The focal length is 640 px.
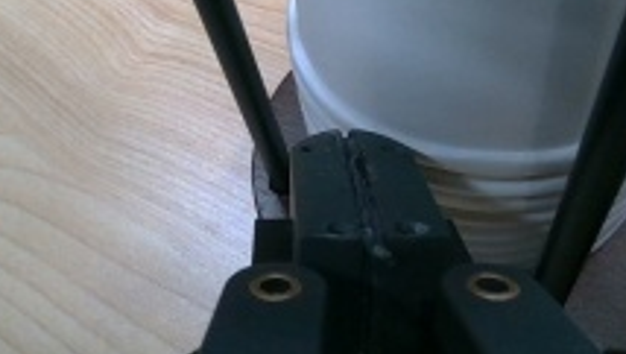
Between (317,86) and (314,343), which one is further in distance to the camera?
(317,86)

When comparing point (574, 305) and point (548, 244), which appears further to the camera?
point (574, 305)

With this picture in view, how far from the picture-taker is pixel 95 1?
0.221 meters

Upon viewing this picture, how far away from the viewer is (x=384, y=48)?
8.0cm

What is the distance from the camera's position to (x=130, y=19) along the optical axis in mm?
214

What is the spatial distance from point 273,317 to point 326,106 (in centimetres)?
4.1

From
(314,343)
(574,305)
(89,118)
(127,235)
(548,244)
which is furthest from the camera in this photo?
(89,118)

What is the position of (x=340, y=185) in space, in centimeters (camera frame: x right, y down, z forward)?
(0.4, 0.1, 8.6)

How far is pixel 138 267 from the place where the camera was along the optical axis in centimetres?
16.2

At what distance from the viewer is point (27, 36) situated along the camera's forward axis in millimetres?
216

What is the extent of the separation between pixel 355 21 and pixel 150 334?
0.102 metres

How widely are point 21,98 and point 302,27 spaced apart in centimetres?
14.2

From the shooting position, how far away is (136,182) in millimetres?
177

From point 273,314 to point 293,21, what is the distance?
0.057 m

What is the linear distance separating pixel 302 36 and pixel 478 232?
41 mm

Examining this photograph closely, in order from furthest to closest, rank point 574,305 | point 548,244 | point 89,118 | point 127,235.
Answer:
point 89,118, point 127,235, point 574,305, point 548,244

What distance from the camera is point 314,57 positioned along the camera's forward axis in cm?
9.3

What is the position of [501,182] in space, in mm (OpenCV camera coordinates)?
(26, 1, 89)

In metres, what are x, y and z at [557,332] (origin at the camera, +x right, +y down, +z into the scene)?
(0.024, 0.015, 0.064)

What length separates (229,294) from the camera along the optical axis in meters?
0.069

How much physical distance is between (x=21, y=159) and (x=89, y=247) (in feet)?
0.135

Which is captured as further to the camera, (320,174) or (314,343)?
(320,174)

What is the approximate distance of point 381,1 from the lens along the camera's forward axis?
0.244ft
